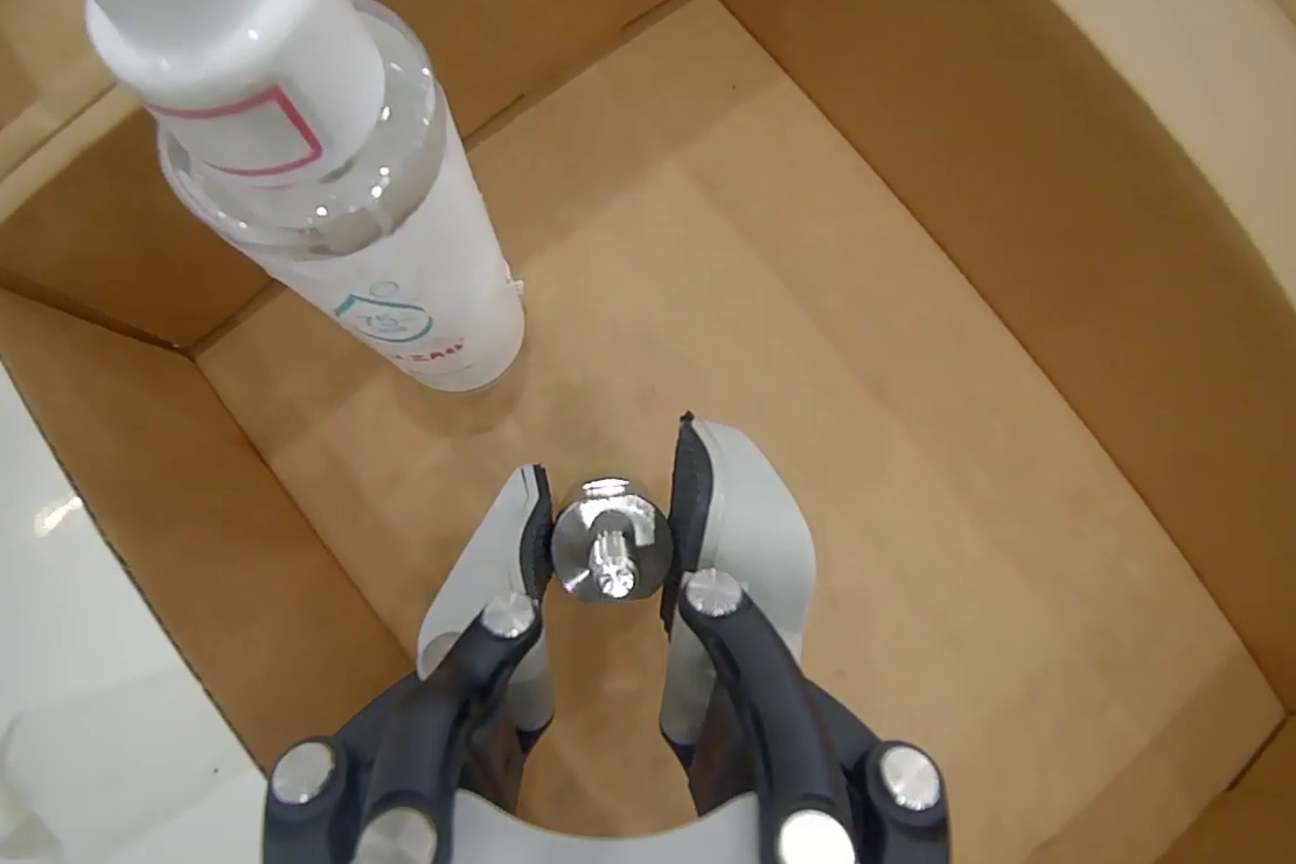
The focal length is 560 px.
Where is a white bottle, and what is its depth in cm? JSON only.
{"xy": [305, 124], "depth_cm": 6.3}
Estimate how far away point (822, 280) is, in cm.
16.8
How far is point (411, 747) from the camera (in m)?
0.067
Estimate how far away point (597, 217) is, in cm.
16.9
